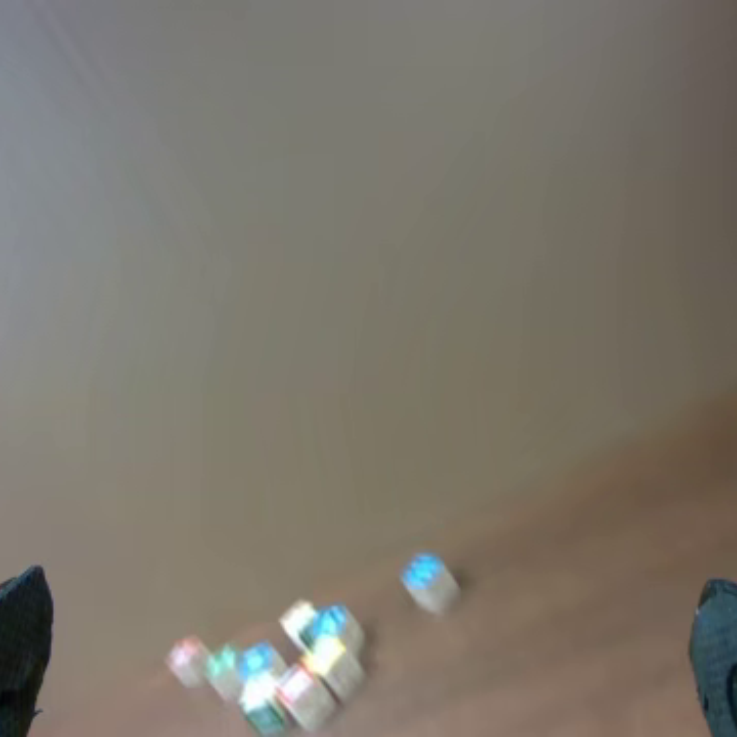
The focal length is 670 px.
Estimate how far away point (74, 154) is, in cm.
60.4
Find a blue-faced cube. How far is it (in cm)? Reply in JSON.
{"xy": [426, 576], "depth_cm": 55.8}
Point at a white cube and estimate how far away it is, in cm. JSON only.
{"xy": [308, 703], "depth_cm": 51.9}
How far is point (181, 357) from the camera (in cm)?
65.6
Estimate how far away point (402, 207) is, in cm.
59.1
